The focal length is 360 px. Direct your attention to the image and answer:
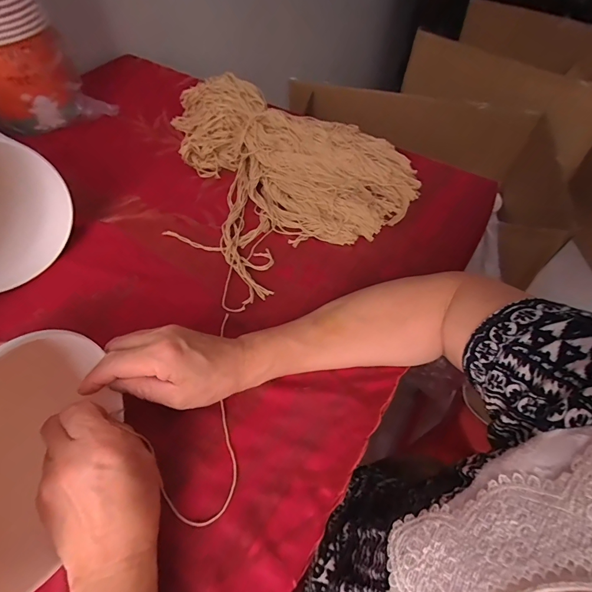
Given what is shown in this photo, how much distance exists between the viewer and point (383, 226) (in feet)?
1.607

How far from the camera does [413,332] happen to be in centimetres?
33.6

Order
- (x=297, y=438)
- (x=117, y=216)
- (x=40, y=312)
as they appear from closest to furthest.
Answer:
(x=297, y=438) < (x=40, y=312) < (x=117, y=216)

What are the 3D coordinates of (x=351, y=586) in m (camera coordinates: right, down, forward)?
(0.050, 0.260, 0.322)

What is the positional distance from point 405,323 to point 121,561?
10.95 inches

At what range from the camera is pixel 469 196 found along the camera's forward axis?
592 mm

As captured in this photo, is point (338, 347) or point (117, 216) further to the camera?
point (117, 216)

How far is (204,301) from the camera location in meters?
0.422

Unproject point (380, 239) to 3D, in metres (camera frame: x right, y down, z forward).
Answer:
(0.110, -0.073, 0.475)

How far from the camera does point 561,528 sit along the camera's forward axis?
0.608 ft

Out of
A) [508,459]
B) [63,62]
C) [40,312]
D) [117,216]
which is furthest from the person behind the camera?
[63,62]

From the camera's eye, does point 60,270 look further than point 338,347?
Yes

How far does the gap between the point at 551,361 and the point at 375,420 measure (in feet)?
0.527

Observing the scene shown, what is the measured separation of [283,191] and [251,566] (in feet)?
1.394

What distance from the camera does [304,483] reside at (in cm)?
30.6

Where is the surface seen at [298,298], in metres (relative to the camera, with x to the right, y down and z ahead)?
(0.003, 0.003, 0.421)

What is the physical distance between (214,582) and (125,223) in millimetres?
415

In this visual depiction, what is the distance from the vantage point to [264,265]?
1.465 ft

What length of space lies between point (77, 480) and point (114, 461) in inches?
0.93

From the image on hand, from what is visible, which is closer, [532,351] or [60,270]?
[532,351]

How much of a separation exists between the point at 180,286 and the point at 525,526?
381 mm

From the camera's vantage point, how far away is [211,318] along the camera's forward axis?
40.5 centimetres

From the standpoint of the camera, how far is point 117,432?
0.264 meters
